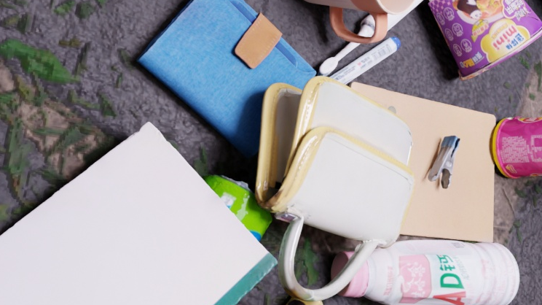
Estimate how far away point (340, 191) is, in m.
0.538
